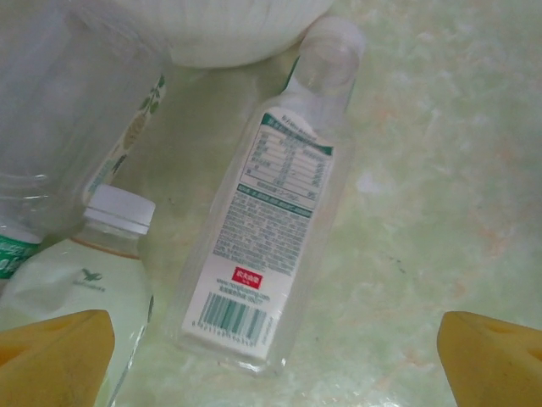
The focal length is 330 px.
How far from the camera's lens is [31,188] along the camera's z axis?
0.142m

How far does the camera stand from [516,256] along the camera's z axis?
0.266m

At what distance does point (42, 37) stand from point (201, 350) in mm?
151

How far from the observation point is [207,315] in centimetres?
13.4

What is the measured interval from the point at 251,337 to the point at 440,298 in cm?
17.4

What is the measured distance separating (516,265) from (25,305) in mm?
324

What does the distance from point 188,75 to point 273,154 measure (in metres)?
0.098

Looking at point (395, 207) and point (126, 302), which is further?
point (395, 207)

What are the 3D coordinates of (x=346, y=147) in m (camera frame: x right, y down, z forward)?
(0.042, -0.030, 0.183)

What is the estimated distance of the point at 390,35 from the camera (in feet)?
0.842

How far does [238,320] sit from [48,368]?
0.256 feet

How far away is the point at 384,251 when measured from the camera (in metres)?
0.237

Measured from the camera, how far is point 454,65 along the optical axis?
0.269m

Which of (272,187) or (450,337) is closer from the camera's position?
(450,337)

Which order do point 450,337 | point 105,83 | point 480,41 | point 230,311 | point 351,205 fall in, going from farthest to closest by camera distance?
point 480,41
point 351,205
point 105,83
point 230,311
point 450,337

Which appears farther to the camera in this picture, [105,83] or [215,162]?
[215,162]

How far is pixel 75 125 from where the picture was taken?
0.491 feet

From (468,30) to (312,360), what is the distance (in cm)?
29.0

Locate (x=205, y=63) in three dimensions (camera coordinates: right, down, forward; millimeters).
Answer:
(-41, -87, 206)

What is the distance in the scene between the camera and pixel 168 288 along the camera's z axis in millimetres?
199

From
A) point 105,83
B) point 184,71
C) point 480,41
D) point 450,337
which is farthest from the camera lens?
point 480,41

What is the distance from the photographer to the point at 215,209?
0.152 m

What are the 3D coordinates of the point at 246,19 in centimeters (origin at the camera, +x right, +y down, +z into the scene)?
(-1.2, -9.1, 16.4)
